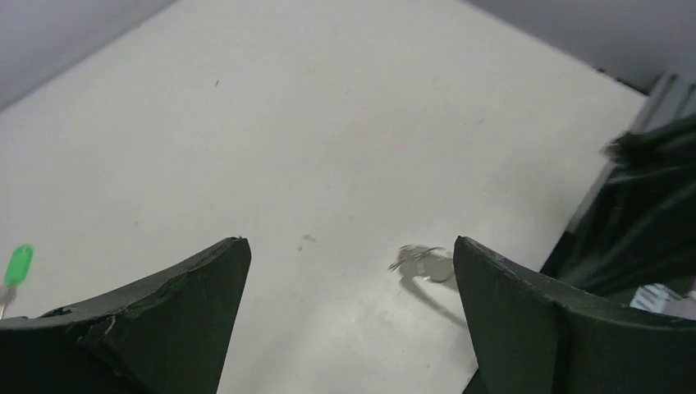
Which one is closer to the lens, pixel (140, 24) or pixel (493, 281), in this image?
pixel (493, 281)
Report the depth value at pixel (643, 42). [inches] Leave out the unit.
21
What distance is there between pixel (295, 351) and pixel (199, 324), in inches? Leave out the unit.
12
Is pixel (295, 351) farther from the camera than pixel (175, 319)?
Yes.
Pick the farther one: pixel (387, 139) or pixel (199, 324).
pixel (387, 139)
